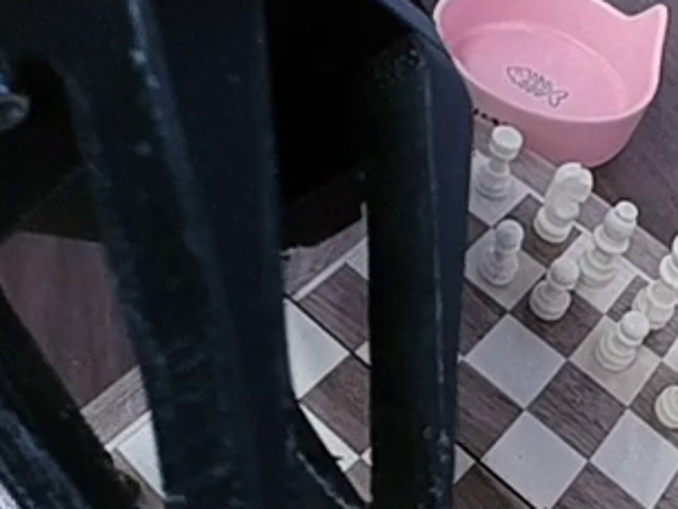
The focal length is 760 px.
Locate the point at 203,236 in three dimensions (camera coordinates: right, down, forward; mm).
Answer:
(-11, -1, 59)

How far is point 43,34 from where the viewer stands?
0.060 m

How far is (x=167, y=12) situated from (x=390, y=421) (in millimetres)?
63

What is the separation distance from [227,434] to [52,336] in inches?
10.45

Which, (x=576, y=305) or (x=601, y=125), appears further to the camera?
(x=601, y=125)

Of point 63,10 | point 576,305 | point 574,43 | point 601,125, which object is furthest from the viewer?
point 574,43

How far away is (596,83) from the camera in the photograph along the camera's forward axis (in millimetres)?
413

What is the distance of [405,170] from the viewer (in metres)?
0.103

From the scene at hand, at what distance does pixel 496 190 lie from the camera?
32.8 centimetres

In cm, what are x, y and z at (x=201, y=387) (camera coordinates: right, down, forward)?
(-1.1, 1.1, 6.2)

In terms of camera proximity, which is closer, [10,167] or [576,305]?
[10,167]

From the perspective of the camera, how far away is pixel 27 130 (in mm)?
70

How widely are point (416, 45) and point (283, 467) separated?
65 mm

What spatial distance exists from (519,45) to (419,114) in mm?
353

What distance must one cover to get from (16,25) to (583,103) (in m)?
0.384

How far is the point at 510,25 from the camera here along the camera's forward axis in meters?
0.437

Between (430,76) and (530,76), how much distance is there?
1.074ft

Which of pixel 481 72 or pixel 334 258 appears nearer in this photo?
pixel 334 258

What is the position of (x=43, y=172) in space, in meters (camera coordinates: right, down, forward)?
(-0.032, -0.009, 0.077)

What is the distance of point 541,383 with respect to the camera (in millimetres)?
277

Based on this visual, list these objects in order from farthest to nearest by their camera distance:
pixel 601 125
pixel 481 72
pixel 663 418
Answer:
pixel 481 72, pixel 601 125, pixel 663 418

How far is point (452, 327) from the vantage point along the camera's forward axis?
10.1cm

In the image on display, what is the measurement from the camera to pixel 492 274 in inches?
11.82
